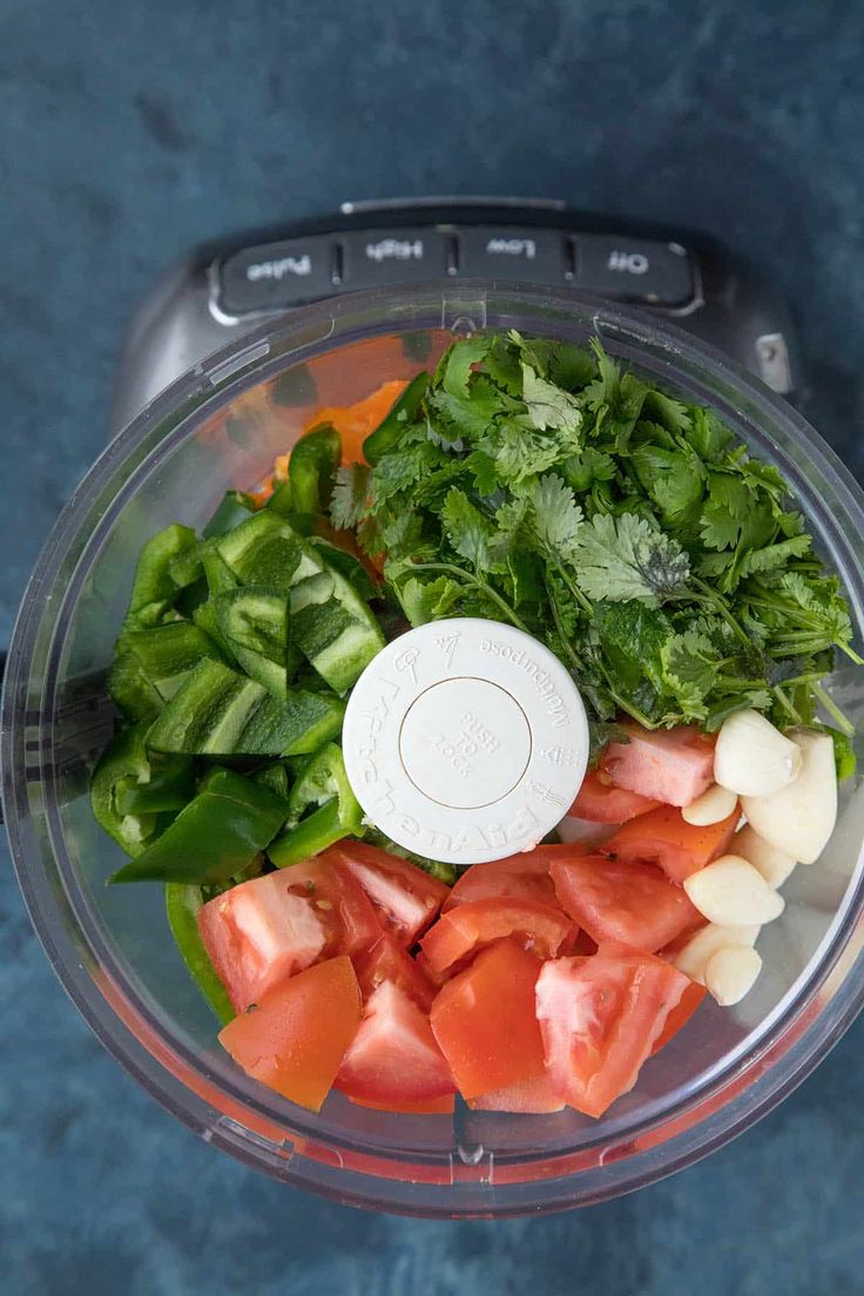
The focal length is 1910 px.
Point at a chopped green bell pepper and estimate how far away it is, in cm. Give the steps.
Location: (244, 717)
Edges: (159, 717), (339, 720)
Size in the image = √((339 − 159)² + (720 − 717)²) = 180 px
Physical size ≈ 4.1 cm
Depth = focal length × physical size / size in the image = 1910 × 4.1 / 180 = 43.5 cm
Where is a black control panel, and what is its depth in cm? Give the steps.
Location: (453, 254)
Edges: (153, 290), (760, 275)
Size in the image = √((760 − 153)² + (290 − 275)²) = 607 px
Physical size ≈ 15.7 cm
Depth = focal length × physical size / size in the image = 1910 × 15.7 / 607 = 49.4 cm
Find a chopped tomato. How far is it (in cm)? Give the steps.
Location: (602, 1023)
Edges: (566, 1100), (639, 956)
Size in the image = √((639 − 566)² + (1100 − 956)²) = 161 px
Physical size ≈ 3.7 cm
Depth = focal length × physical size / size in the image = 1910 × 3.7 / 161 = 43.9 cm
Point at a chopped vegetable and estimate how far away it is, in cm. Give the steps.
Location: (211, 834)
Edges: (113, 882), (277, 797)
Size in the image = √((277 − 113)² + (882 − 797)²) = 185 px
Physical size ≈ 4.2 cm
Depth = focal length × physical size / size in the image = 1910 × 4.2 / 185 = 43.4 cm
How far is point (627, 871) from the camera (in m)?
0.442
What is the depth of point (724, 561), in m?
0.422
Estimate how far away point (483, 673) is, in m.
0.424
